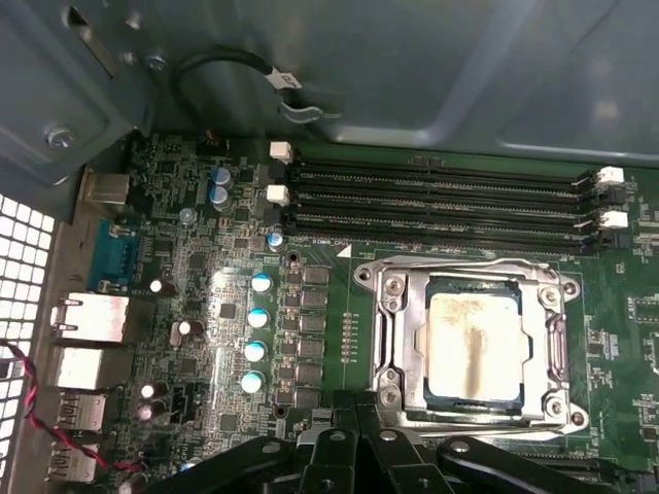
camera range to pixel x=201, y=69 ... 148 mm.
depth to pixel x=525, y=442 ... 170 mm.
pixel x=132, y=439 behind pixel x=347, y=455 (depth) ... 64 mm.
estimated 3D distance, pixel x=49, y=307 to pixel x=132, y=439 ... 64 mm.
